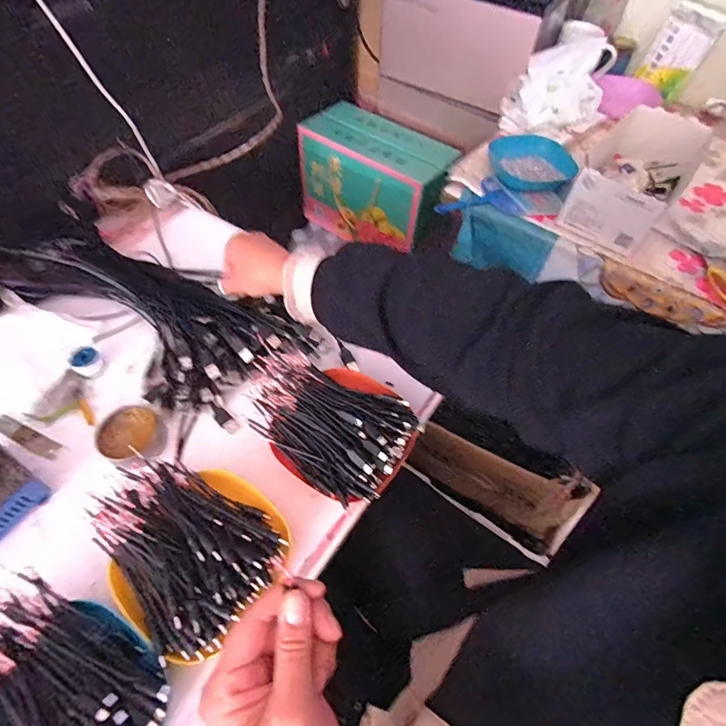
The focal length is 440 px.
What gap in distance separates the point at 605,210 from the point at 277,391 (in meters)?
0.521

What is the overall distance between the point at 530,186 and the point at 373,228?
0.378 meters

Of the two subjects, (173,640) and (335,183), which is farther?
(335,183)

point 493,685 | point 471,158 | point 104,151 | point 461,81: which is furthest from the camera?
point 461,81

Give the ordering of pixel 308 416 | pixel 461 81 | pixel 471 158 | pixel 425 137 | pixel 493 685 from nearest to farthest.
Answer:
pixel 493 685 < pixel 308 416 < pixel 471 158 < pixel 461 81 < pixel 425 137

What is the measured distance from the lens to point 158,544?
37.3 cm

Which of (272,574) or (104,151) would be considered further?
(104,151)

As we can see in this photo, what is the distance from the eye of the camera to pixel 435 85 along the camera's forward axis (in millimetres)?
867

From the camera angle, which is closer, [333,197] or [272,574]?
[272,574]

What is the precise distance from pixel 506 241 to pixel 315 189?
0.527m

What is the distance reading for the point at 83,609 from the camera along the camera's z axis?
35.4cm

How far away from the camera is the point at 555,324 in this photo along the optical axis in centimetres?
29.8

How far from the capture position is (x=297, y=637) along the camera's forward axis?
249 millimetres

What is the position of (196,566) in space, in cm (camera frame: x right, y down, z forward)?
(-13.8, 16.9, 36.1)

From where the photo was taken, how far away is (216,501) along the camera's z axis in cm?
41.0

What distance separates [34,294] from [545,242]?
707 millimetres

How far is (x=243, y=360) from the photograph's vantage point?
0.498m

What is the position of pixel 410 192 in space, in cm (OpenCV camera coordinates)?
(9.3, -33.4, 85.3)

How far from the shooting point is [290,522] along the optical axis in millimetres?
435

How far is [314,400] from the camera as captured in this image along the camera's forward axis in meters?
0.453

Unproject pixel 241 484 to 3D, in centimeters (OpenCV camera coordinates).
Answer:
(-11.8, 11.8, 42.0)

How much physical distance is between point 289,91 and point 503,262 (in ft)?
1.935

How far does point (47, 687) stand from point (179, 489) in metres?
0.160
